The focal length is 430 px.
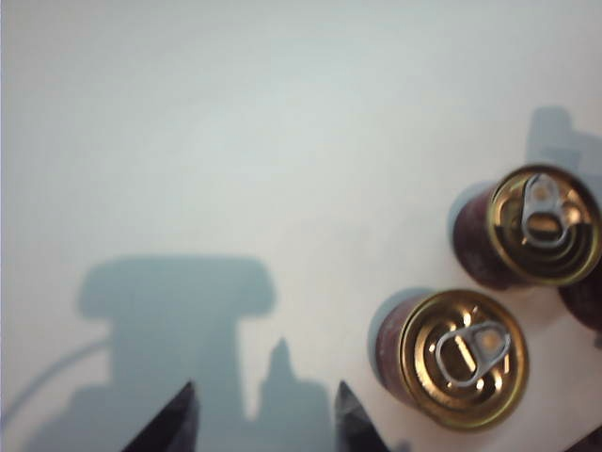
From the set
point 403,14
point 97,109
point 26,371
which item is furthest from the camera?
point 403,14

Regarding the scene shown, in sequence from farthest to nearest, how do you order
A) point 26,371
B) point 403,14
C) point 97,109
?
point 403,14
point 97,109
point 26,371

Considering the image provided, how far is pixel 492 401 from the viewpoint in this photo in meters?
0.166

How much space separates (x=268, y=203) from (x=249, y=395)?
0.294ft

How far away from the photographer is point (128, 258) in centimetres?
20.0

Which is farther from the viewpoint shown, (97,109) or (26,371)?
(97,109)

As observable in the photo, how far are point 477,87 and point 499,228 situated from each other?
97mm

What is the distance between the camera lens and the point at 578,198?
0.189 metres

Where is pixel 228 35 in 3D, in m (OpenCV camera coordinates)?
(-0.043, -0.103, 0.230)

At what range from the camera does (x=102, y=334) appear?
0.629ft

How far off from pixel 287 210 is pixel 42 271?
0.115 meters

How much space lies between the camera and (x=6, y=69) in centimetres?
21.3

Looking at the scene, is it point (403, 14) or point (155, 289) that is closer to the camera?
point (155, 289)

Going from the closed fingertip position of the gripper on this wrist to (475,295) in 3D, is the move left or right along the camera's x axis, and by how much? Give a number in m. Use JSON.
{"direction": "right", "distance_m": 0.078}

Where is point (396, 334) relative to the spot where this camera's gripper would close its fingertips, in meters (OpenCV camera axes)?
(0.045, 0.006, 0.081)

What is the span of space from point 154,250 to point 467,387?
148mm

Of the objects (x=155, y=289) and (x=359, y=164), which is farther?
(x=359, y=164)

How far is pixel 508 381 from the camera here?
16.9 centimetres

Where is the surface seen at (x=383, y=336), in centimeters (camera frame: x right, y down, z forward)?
(3.4, 5.0, 19.3)

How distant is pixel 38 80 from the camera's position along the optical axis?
21.3 cm

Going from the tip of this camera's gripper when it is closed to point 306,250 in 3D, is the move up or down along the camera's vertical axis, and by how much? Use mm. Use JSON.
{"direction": "up", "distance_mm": 27}

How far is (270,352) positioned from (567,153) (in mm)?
193

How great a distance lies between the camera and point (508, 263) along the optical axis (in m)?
0.181

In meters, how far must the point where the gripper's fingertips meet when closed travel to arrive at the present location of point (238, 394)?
0.106

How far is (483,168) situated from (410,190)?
0.043m

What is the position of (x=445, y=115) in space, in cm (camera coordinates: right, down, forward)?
(7.4, -6.1, 23.4)

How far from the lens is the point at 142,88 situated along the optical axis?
218mm
